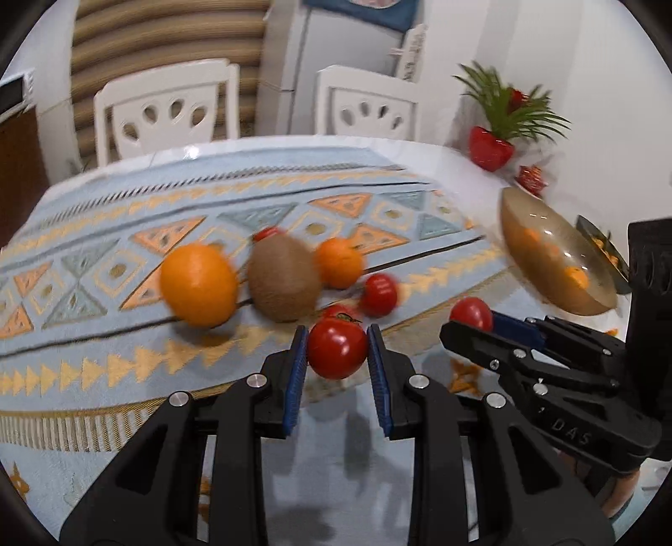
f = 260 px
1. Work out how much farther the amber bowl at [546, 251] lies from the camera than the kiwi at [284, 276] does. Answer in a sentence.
Subtracting the depth of the kiwi at [284, 276] from that of the amber bowl at [546, 251] gives 2.6 inches.
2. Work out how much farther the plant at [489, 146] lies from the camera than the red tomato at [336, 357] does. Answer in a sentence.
Subtracting the depth of the red tomato at [336, 357] from that of the plant at [489, 146] gives 19.1 inches.
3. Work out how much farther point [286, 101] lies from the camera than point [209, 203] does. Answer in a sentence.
Subtracting the depth of point [209, 203] from that of point [286, 101] gives 26.3 inches.
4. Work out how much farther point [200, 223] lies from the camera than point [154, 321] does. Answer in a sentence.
Subtracting the depth of point [154, 321] from that of point [200, 223] gives 2.9 inches.
